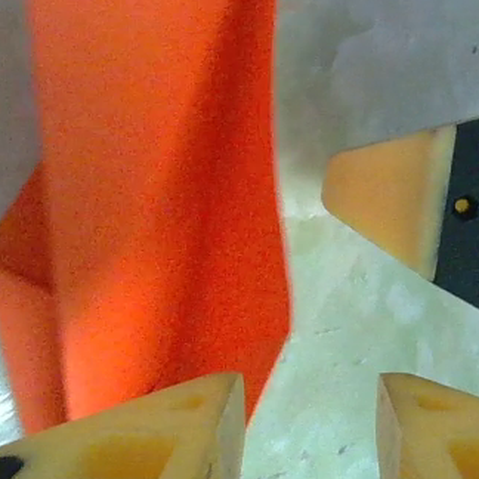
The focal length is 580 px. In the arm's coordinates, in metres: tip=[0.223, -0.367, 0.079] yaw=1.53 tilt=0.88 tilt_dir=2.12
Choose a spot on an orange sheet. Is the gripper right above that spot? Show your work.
Orange sheet: pixel (160, 277)
Spot straight below the gripper: (129, 295)
Offset right in the image ≈ 0.008 m
Offset up in the image ≈ 0.003 m
Image right, in the arm's axes = (cos(yaw), sin(yaw)) = (cos(1.53), sin(1.53)) = (0.041, 0.999)
Image up, in the arm's axes = (-sin(yaw), cos(yaw)) = (-0.999, 0.041)
Move = offset right × image right + offset up × image up = 0.008 × (0.041, 0.999) + 0.003 × (-0.999, 0.041) = (-0.003, 0.008) m
Target = tip + move = (0.223, -0.367) + (-0.003, 0.008) = (0.220, -0.359) m
Length of the move = √((-0.003)² + 0.008²) = 0.009 m
Lined up (within 0.02 m)? 0.009 < 0.02, so yes
